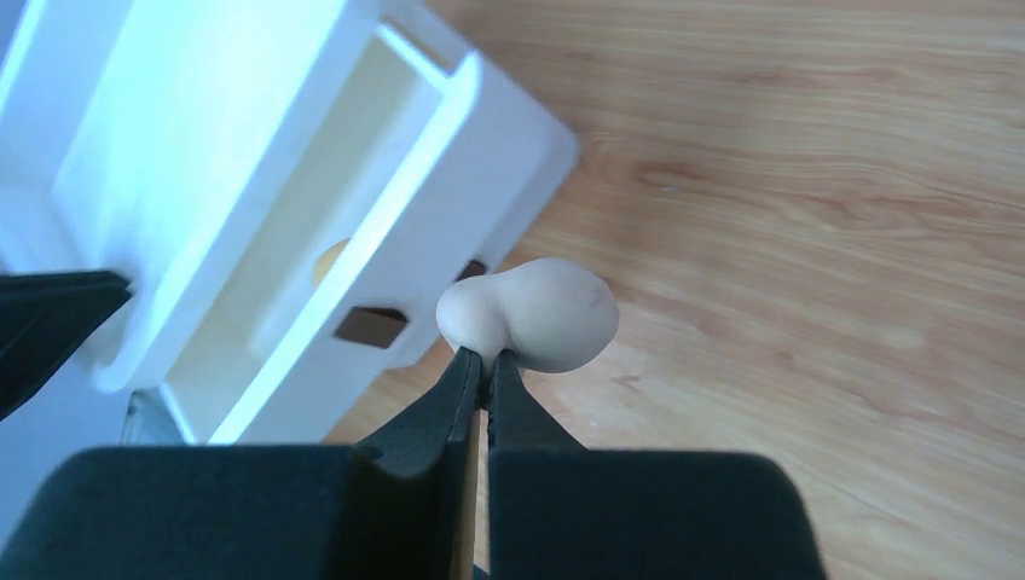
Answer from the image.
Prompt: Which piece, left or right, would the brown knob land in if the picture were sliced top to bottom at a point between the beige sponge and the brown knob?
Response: left

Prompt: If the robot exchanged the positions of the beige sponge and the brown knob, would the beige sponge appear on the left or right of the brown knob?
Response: left

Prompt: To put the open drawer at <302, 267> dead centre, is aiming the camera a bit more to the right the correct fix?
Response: no

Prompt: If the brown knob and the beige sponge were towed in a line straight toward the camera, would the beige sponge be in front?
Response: yes

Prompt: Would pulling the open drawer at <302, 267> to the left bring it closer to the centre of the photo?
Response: no

